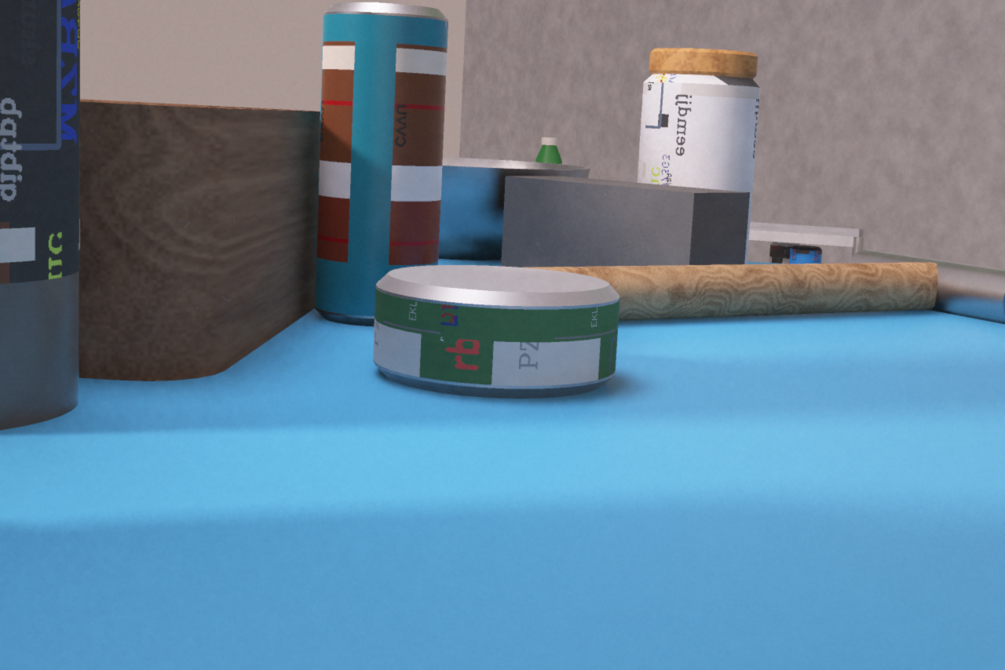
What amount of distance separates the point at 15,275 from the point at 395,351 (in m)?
0.133

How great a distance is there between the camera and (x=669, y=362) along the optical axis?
21.45 inches

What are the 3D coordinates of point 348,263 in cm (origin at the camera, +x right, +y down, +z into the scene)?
(-6.5, -3.0, 59.2)

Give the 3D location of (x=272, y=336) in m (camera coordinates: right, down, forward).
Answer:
(-0.091, 0.001, 0.556)

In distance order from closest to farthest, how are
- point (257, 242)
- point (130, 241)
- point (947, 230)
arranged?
point (130, 241) < point (257, 242) < point (947, 230)

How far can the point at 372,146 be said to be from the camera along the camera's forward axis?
58.2 cm

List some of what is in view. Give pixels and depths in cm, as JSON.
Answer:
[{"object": "can", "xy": [378, 151], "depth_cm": 58.3}]

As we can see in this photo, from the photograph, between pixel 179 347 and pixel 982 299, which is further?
pixel 982 299

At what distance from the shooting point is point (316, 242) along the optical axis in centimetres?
63.7

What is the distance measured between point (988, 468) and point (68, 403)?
26.2 cm

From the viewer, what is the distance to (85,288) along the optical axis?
17.89 inches

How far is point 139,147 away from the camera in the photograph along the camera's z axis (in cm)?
44.7

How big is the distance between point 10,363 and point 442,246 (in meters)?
0.501

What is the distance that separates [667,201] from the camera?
0.746m

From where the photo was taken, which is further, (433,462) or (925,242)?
(925,242)

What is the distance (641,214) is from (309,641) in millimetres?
540

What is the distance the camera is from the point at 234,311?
0.492 m

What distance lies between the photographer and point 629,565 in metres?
0.294
